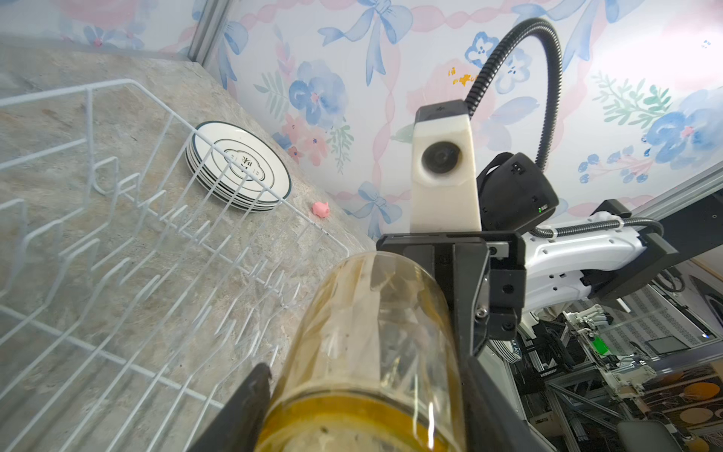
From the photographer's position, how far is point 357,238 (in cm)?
67.1

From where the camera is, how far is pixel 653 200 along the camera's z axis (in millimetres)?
582

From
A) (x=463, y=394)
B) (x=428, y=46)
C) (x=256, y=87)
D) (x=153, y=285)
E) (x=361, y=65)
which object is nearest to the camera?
(x=463, y=394)

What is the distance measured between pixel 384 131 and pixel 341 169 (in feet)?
0.497

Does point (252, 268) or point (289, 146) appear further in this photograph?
point (289, 146)

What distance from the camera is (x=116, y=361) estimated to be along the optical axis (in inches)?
8.53

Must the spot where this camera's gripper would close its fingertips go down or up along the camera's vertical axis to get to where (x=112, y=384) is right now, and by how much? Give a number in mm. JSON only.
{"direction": "down", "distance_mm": 75}

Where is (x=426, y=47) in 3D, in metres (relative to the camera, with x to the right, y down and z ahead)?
(0.152, -0.372, 0.547)

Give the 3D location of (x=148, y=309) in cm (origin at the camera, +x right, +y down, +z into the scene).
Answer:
(-22.5, 7.9, 27.6)

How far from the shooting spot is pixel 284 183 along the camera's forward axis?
20.30 inches

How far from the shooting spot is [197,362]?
28.0 centimetres

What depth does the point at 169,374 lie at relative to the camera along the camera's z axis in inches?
10.11

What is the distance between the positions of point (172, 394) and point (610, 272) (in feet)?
1.786

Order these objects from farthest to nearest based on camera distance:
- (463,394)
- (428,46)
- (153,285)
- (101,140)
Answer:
(428,46) > (101,140) > (153,285) > (463,394)

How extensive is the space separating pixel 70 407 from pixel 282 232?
32.4 cm

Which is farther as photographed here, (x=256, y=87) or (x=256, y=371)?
(x=256, y=87)

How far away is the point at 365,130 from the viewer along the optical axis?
2.134 ft

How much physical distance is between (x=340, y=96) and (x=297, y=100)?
0.383 ft

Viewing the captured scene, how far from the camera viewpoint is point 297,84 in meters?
0.637

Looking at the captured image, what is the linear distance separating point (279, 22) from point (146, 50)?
0.286 m

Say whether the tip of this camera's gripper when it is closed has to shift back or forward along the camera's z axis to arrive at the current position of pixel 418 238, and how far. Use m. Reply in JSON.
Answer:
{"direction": "forward", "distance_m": 0.088}

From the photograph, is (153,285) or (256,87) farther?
(256,87)

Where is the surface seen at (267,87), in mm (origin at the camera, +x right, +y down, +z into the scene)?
(-230, -348, 656)

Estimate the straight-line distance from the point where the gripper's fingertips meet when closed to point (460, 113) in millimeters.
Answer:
136

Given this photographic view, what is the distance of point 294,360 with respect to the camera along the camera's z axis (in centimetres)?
8.2

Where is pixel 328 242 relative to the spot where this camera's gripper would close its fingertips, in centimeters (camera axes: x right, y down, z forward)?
(-6.2, -2.7, 47.8)

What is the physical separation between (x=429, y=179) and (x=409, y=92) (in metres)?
0.525
